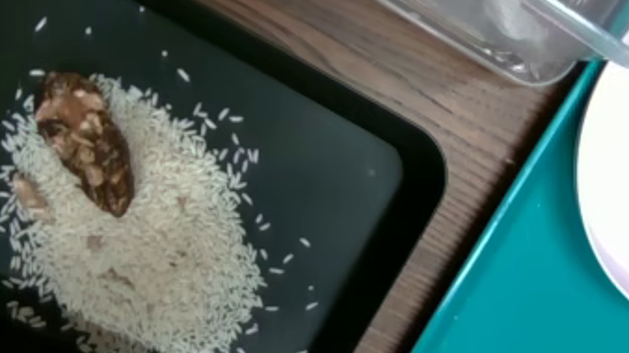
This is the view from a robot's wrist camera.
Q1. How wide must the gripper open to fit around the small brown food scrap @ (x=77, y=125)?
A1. ~0.028 m

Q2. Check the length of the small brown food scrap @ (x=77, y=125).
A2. ~0.065 m

